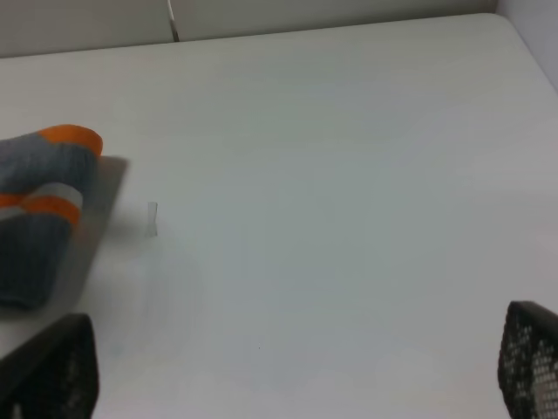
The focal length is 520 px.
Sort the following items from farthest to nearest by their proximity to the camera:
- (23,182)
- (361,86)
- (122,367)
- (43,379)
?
(361,86)
(23,182)
(122,367)
(43,379)

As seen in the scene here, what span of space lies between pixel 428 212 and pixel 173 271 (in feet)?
0.733

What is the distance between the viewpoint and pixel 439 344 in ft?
1.236

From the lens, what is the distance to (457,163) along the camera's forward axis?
0.492m

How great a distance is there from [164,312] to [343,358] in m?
0.142

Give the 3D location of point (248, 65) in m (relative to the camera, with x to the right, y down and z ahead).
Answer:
(-0.034, -0.174, 0.622)

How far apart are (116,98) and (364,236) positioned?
33.3 cm

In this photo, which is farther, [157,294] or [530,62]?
[530,62]

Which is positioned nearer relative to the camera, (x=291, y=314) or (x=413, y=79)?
(x=291, y=314)

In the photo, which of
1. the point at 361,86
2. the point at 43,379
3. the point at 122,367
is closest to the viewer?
the point at 43,379

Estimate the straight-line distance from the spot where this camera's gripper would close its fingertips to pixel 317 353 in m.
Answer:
0.270

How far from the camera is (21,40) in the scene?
657 mm

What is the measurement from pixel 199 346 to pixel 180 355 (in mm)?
15

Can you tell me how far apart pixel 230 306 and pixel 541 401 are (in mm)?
319

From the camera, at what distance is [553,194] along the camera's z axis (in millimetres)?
459

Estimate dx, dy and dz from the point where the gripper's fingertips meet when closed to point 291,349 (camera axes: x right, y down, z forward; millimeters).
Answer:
(6, 68, 262)

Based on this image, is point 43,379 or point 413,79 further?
point 413,79

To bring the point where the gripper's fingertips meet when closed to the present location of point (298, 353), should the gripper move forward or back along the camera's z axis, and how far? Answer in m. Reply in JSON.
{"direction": "forward", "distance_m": 0.260}

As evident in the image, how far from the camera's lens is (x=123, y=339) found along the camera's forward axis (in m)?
0.398

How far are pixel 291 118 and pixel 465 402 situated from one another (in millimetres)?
322

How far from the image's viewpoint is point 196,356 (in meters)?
0.384

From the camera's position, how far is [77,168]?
461mm

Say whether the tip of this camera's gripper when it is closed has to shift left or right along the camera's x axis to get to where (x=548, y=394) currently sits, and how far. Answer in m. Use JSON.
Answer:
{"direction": "right", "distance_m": 0.047}

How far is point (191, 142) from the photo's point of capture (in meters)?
0.538

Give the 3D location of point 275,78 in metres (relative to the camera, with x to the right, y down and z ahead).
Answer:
(-0.002, -0.154, 0.601)

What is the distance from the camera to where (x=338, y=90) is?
57.8 cm

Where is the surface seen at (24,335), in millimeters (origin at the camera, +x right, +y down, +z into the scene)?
(-193, 94, 406)
